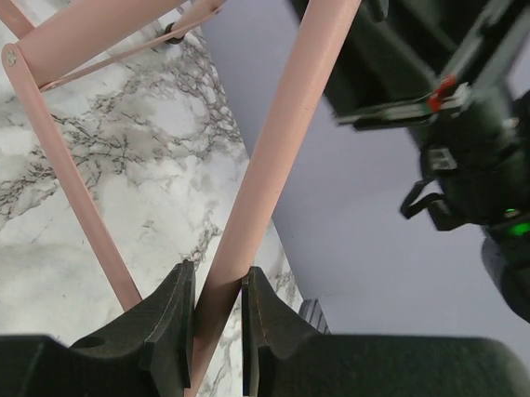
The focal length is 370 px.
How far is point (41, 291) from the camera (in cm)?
20.9
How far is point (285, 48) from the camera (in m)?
0.469
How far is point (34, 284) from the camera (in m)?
0.206
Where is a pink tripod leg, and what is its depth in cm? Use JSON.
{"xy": [326, 23], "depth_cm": 9.9}
